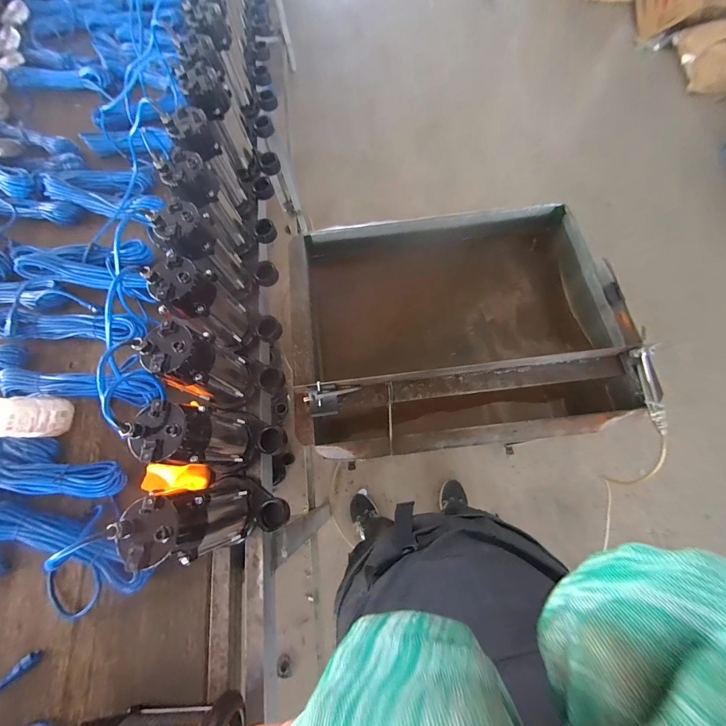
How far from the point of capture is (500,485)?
1337mm

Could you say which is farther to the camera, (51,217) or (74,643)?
(51,217)

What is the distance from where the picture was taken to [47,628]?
562mm

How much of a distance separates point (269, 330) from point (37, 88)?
3.915 feet

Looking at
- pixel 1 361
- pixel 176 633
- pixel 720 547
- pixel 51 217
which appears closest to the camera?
pixel 176 633

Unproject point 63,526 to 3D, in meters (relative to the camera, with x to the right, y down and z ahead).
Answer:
(-0.555, 0.303, 0.590)

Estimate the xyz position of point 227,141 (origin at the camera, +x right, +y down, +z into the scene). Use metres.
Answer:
(-0.333, -0.544, 0.782)

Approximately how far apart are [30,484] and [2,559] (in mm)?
148

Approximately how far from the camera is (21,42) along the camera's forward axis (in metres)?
1.047

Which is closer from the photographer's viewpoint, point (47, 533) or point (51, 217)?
point (47, 533)

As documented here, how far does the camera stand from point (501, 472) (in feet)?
4.371

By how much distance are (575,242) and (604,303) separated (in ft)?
0.575

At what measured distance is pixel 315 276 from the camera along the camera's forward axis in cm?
88.3

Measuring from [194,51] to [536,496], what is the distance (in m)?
1.728

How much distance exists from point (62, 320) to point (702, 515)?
82.52 inches

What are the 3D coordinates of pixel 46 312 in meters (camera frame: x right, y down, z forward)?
(-0.739, -0.117, 0.744)

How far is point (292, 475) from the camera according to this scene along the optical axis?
1376 mm

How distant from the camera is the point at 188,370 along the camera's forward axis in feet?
1.627

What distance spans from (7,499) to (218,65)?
102.9 centimetres

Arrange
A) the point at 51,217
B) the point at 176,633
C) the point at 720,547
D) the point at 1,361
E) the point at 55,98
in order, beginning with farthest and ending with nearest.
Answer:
the point at 720,547
the point at 55,98
the point at 51,217
the point at 1,361
the point at 176,633

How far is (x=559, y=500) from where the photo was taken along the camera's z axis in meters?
1.231

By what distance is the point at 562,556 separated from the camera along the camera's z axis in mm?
1215

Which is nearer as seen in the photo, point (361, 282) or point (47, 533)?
point (47, 533)
